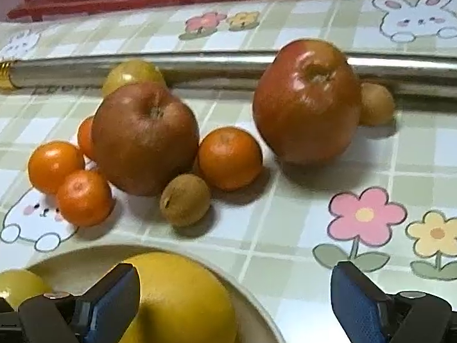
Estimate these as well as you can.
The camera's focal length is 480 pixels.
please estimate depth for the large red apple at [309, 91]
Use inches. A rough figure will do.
Approximately 10 inches.
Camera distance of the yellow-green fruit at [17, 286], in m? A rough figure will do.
Approximately 0.21 meters.
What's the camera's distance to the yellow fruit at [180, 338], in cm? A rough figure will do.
Approximately 17 centimeters.
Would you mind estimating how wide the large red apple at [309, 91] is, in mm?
Approximately 61 millimeters.
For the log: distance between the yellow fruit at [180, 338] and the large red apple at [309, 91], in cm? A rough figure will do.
Approximately 14 centimeters.
